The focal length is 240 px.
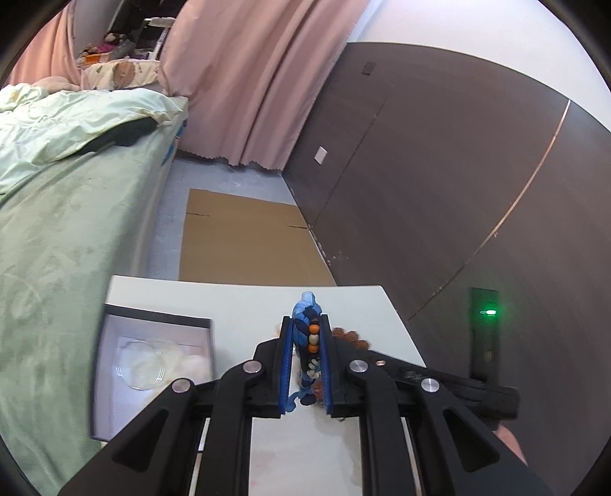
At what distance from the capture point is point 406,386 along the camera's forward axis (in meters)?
0.070

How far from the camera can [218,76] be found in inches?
40.03

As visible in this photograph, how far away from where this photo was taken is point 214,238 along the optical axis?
997 millimetres

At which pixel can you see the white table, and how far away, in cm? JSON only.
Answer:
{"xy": [248, 301], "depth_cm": 29.9}

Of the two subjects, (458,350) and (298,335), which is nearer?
(298,335)

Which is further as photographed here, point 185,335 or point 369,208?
point 369,208

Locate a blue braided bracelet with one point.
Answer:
(308, 345)

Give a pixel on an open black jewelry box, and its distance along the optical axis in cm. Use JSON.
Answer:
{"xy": [152, 362], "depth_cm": 18.2}

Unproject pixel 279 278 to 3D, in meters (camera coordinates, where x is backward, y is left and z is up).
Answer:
(-0.994, 0.110, -0.072)

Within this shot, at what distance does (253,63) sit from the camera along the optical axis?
101.2 cm

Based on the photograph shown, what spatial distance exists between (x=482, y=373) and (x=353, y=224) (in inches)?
37.70

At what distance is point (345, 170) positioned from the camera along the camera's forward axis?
1109 millimetres

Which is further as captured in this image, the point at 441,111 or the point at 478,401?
the point at 441,111

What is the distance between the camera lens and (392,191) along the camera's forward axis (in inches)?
33.78

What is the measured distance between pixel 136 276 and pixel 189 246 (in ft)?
1.577

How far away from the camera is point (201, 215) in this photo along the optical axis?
1066mm

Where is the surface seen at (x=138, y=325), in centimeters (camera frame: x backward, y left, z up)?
(-16.9, 15.2, -5.8)

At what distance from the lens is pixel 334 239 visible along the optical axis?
3.818 ft

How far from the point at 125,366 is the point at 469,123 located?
1.002 meters

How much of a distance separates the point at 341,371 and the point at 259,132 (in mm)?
1623
